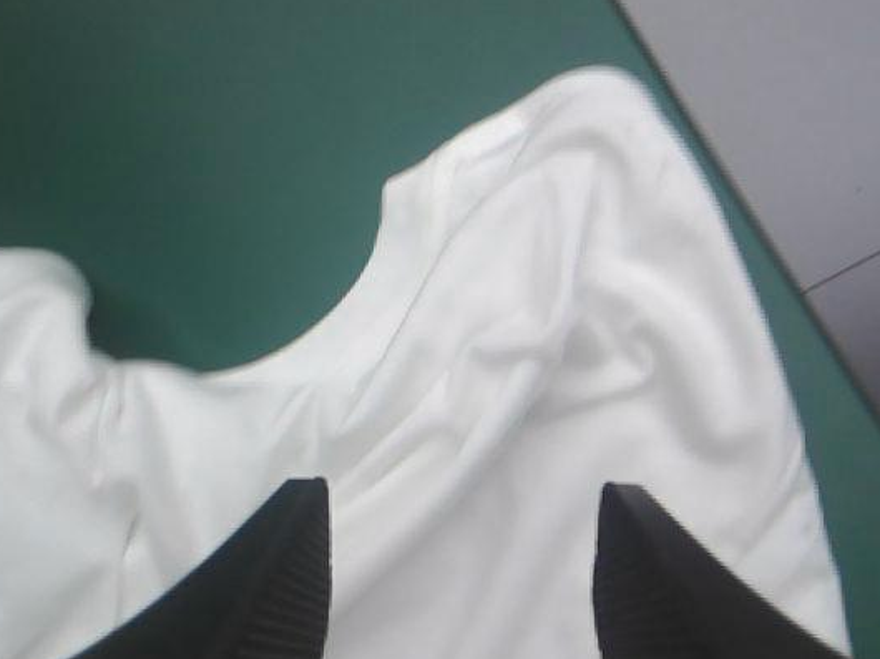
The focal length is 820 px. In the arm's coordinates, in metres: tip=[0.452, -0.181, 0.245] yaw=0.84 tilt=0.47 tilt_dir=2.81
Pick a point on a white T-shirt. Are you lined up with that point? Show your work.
White T-shirt: pixel (548, 336)
Spot straight below the gripper: (548, 451)
Gap right in the image ≈ 0.000 m
Gap up in the image ≈ 0.040 m
Image right, in the arm's axes = (cos(yaw), sin(yaw)) = (cos(0.84), sin(0.84)) = (0.667, 0.745)
Image up, in the arm's axes = (-sin(yaw), cos(yaw)) = (-0.745, 0.667)
Move = gap right × image right + gap up × image up = 0.000 × (0.667, 0.745) + 0.040 × (-0.745, 0.667) = (-0.030, 0.027) m
New position = tip + move = (0.452, -0.181) + (-0.030, 0.027) = (0.422, -0.154) m
Distance to move = √((-0.030)² + 0.027²) = 0.040 m
Lined up (within 0.02 m)? 0.040 ≥ 0.02, so no
